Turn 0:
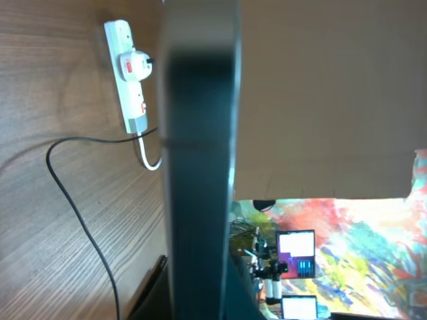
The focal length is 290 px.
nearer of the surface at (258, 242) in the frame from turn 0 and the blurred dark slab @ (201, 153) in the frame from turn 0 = blurred dark slab @ (201, 153) in the frame from turn 0
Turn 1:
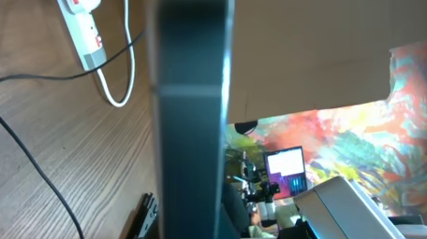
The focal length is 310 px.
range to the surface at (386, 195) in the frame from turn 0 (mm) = 936
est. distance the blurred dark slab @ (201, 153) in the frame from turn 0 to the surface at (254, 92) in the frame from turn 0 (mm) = 882
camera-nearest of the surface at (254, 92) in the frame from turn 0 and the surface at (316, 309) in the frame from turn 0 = surface at (254, 92) in the frame from turn 0
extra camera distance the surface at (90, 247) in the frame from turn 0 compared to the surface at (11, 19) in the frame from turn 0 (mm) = 122
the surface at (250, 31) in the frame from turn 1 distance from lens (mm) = 883
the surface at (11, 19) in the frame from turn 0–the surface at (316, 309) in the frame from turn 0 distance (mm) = 2879
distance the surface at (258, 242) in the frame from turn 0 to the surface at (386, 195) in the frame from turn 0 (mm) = 1703
